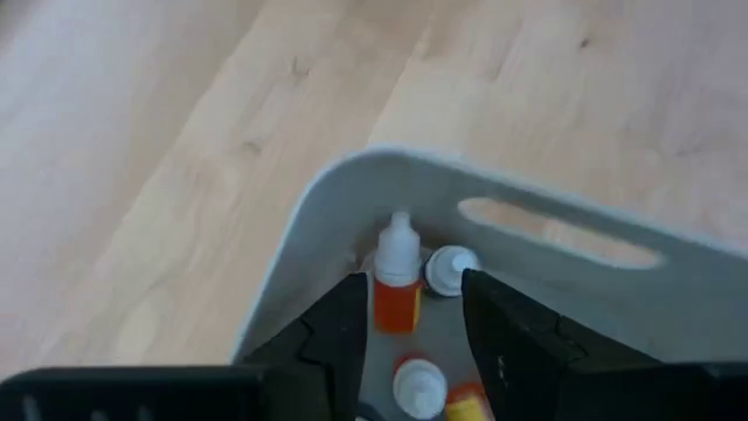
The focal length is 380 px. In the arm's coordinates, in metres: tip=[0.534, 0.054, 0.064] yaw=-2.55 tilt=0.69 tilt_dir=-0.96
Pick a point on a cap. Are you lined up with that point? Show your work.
Cap: pixel (452, 259)
Where the gripper would land if it went straight down: (406, 294)
Error right in the image: about 0.018 m
Error up in the image: about 0.014 m
Image right, in the arm's axes = (cos(yaw), sin(yaw)) = (cos(-2.55), sin(-2.55)) = (-0.830, -0.558)
Image up, in the arm's axes = (-sin(yaw), cos(yaw)) = (0.558, -0.830)
Move = error right * image right + error up * image up = 0.018 * (-0.830, -0.558) + 0.014 * (0.558, -0.830) = (-0.007, -0.022) m
Goal = tip + move = (0.534, 0.054) + (-0.007, -0.022) = (0.527, 0.032) m
Length of the move = sqrt((-0.007)^2 + (-0.022)^2) = 0.023 m
Lined up (within 0.02 m)? 0.023 >= 0.02, so no
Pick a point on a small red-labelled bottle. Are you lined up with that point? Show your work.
Small red-labelled bottle: pixel (399, 249)
Where the gripper would land if it went straight down: (406, 294)
Error right in the image: about -0.004 m
Error up in the image: about 0.014 m
Image right, in the arm's axes = (cos(yaw), sin(yaw)) = (cos(-2.55), sin(-2.55)) = (-0.830, -0.558)
Image up, in the arm's axes = (-sin(yaw), cos(yaw)) = (0.558, -0.830)
Move = error right * image right + error up * image up = -0.004 * (-0.830, -0.558) + 0.014 * (0.558, -0.830) = (0.011, -0.009) m
Goal = tip + move = (0.534, 0.054) + (0.011, -0.009) = (0.545, 0.045) m
Length of the move = sqrt(0.011^2 + (-0.009)^2) = 0.014 m
Lined up (within 0.02 m)? 0.014 < 0.02, so yes
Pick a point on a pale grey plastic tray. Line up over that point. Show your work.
Pale grey plastic tray: pixel (669, 308)
Where the gripper would land if it went straight down: (406, 294)
Error right in the image: about 0.093 m
Error up in the image: about -0.006 m
Image right, in the arm's axes = (cos(yaw), sin(yaw)) = (cos(-2.55), sin(-2.55)) = (-0.830, -0.558)
Image up, in the arm's axes = (-sin(yaw), cos(yaw)) = (0.558, -0.830)
Move = error right * image right + error up * image up = 0.093 * (-0.830, -0.558) + (-0.006) * (0.558, -0.830) = (-0.081, -0.047) m
Goal = tip + move = (0.534, 0.054) + (-0.081, -0.047) = (0.453, 0.007) m
Length of the move = sqrt((-0.081)^2 + (-0.047)^2) = 0.094 m
Lined up already (within 0.02 m)? 0.094 >= 0.02, so no
